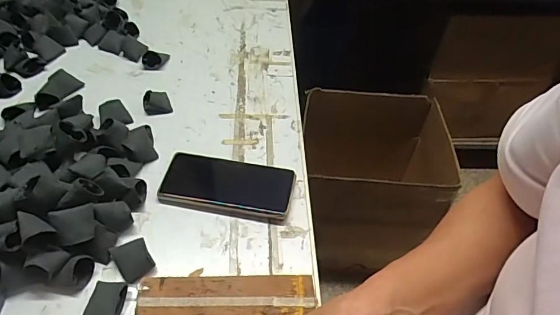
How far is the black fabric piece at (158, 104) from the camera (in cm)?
61.6
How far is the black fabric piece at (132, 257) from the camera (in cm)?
44.4
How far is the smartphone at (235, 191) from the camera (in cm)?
52.4
